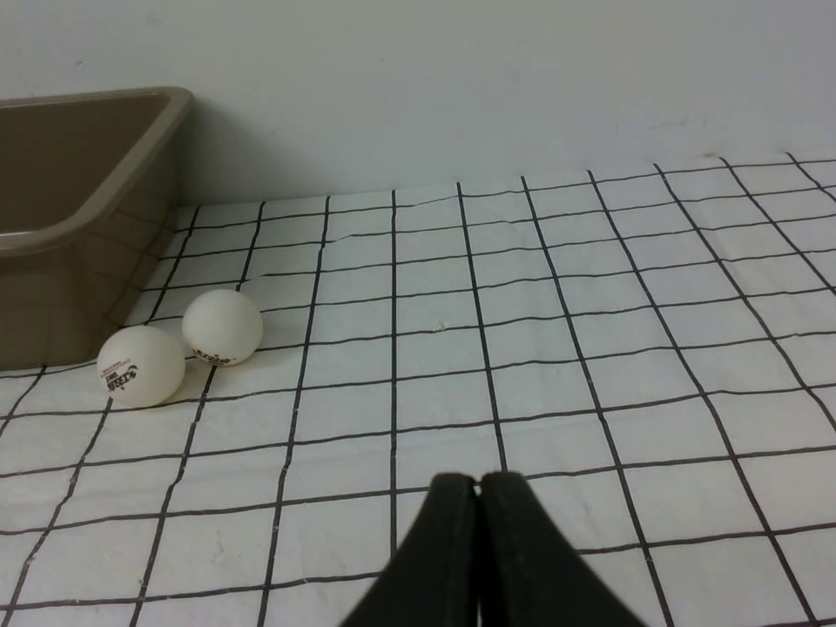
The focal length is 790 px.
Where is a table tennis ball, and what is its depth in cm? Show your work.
Pixel: (220, 316)
Opposite edges: (195, 354), (250, 299)
Apparent size = sqrt((250 - 195)^2 + (354 - 299)^2) = 78 px
Actual size ≈ 3.9 cm
Distance from the camera = focal length * actual size / apparent size = 790 * 3.9 / 78 = 39.5 cm
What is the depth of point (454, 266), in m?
0.487
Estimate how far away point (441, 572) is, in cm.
8.6
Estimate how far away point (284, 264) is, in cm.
50.9
